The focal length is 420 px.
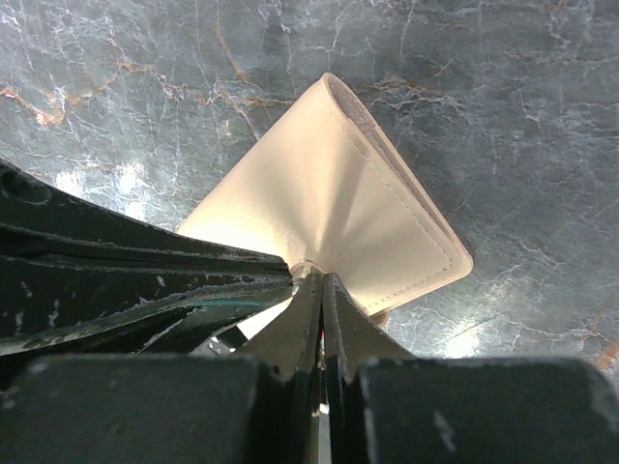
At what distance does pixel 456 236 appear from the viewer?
0.449 feet

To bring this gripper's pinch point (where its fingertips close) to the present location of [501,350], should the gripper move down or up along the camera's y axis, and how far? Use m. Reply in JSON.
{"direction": "down", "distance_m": 0.025}

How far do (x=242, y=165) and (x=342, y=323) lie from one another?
0.082 meters

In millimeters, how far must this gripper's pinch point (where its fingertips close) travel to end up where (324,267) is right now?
6

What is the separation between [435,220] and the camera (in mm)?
132

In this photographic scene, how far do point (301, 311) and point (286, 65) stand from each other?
8.6cm

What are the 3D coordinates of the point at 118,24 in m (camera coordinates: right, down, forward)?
(-0.078, -0.085, 0.173)

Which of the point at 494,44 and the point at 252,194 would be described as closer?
the point at 494,44

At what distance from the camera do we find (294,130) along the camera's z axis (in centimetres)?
13.9

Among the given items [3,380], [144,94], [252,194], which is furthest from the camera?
[144,94]

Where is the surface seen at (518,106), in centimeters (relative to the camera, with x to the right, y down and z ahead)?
(5.8, -3.5, 11.3)

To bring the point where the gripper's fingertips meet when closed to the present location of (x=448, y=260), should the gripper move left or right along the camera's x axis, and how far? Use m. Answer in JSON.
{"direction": "right", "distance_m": 0.040}

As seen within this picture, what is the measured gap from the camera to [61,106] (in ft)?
0.703

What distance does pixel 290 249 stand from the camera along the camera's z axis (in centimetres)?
15.1

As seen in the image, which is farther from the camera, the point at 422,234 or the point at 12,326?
the point at 422,234

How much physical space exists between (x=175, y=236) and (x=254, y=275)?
1.05 inches

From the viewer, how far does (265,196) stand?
0.152 meters

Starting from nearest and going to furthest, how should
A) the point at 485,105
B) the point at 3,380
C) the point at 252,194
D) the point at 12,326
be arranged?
1. the point at 12,326
2. the point at 3,380
3. the point at 485,105
4. the point at 252,194

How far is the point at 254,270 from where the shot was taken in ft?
0.419

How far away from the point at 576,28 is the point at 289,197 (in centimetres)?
9.5

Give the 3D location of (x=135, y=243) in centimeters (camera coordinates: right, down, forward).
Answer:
(-4.1, 0.3, 10.2)

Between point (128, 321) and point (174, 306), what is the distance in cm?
1.3

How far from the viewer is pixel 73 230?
9.1cm

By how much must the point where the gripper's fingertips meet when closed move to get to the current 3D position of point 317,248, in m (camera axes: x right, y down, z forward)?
(-0.002, -0.012, -0.003)

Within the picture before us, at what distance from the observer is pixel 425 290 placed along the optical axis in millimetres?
141

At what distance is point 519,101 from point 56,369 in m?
0.120

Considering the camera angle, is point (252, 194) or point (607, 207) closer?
point (607, 207)
